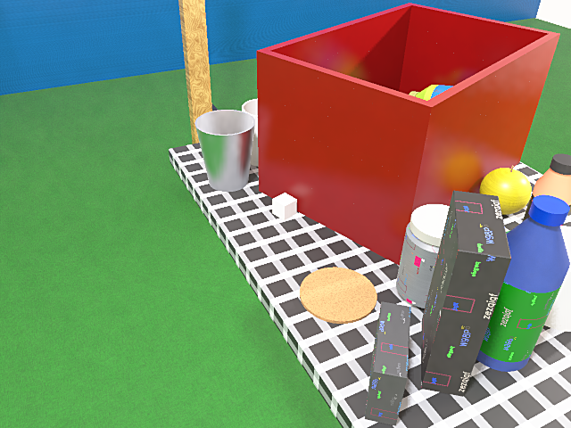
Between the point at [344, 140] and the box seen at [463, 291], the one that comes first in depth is the box seen at [463, 291].
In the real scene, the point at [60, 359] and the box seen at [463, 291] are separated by 63.2 in, point to point.
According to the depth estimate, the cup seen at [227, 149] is 29.6 in from the camera.
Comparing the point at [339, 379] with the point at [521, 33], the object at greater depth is the point at [521, 33].
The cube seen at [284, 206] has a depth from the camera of 28.9 in.
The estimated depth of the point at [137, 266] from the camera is 82.3 in.
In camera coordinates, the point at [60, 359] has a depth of 67.0 in.
